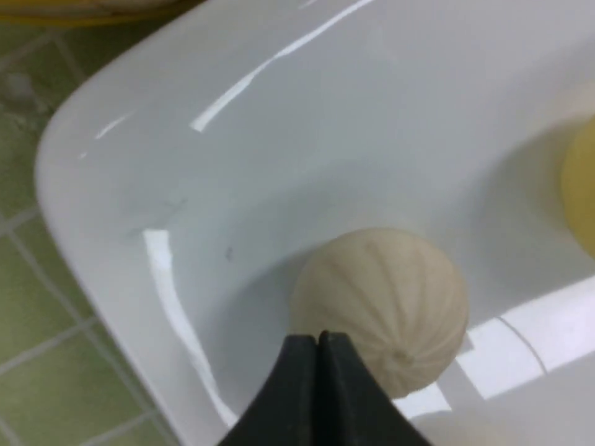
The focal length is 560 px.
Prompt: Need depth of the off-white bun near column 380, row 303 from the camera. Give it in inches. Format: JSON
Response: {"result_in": 5.9}

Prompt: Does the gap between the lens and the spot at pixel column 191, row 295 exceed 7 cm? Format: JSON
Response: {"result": true}

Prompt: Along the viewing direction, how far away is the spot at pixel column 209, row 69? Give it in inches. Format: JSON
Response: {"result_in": 6.2}

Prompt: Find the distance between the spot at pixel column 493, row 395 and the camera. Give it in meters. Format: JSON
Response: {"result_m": 0.201}

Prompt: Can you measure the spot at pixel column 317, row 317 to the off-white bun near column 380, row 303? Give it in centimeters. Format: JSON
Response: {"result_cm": 1.9}

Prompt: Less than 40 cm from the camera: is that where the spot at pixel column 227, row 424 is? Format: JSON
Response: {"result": true}

